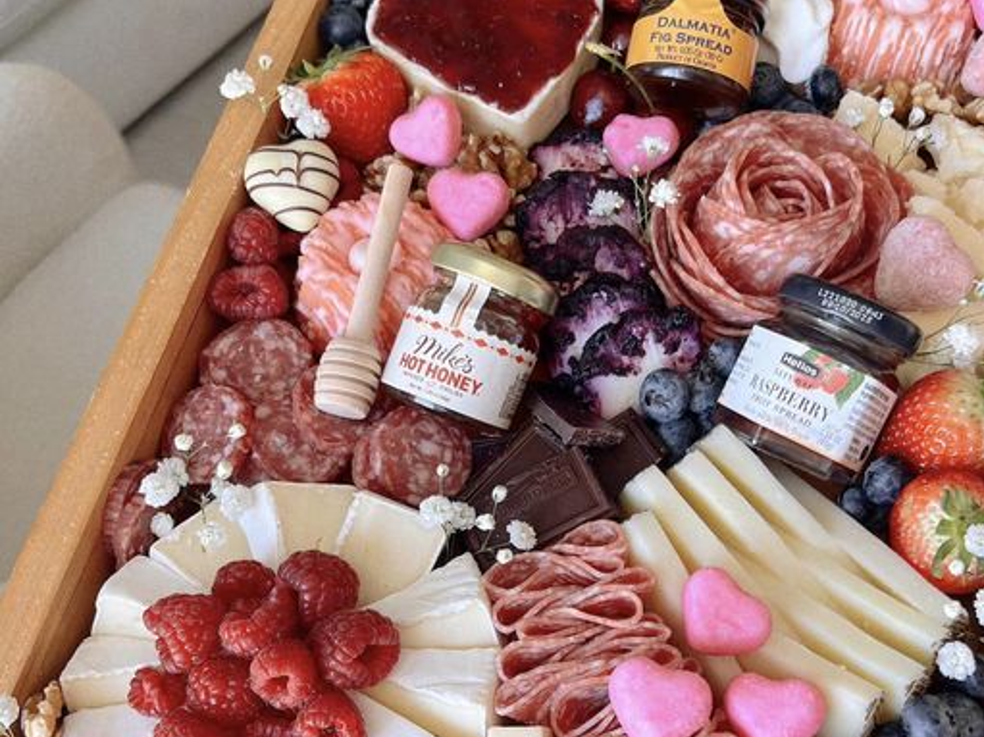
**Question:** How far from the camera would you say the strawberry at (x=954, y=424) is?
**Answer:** Around 48.7 cm

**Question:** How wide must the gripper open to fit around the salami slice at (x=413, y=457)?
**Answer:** Around 3.3 cm

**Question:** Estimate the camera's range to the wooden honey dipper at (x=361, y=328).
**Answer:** Around 51.4 cm

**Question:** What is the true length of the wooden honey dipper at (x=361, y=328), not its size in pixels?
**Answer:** Around 7.3 cm

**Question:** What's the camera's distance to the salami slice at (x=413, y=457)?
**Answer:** Around 50.7 cm

